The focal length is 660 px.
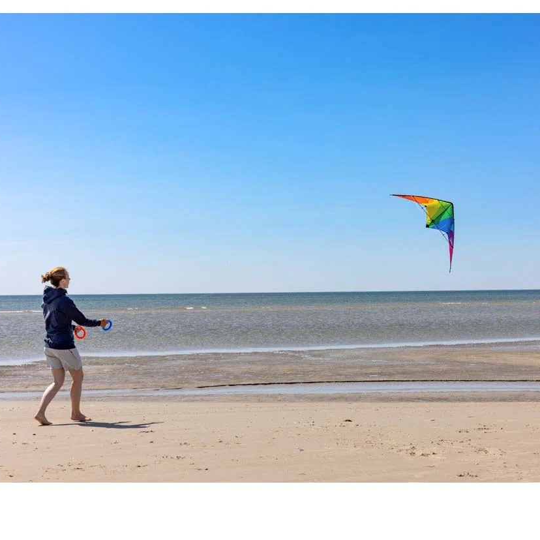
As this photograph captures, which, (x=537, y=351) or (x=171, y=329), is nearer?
(x=537, y=351)

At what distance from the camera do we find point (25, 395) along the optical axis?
10.7m

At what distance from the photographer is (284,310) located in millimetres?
51248

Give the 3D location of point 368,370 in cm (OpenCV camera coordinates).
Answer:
(203, 206, 1355)

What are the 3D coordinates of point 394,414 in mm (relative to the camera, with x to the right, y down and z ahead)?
(1523, 1770, 8088)

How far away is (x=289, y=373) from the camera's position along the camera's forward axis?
13.2 metres

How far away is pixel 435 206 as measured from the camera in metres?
13.1

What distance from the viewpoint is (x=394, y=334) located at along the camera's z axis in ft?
77.4

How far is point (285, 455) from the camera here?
5.94 m

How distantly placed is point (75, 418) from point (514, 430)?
4928mm

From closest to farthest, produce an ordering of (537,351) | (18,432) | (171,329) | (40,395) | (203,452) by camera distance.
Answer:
1. (203,452)
2. (18,432)
3. (40,395)
4. (537,351)
5. (171,329)

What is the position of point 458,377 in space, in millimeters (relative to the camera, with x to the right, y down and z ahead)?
(3584, 2048, 12482)

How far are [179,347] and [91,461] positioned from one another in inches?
530

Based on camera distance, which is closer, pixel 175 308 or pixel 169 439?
pixel 169 439

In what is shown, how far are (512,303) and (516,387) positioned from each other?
2146 inches

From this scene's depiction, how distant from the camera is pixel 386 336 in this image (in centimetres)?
2309

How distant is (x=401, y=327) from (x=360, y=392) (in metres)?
18.0

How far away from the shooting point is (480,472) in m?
5.25

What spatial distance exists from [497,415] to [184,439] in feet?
12.5

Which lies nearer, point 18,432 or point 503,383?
point 18,432

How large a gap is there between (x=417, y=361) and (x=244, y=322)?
18.2m

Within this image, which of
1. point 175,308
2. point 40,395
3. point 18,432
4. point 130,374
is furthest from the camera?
point 175,308

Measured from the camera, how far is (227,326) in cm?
2901
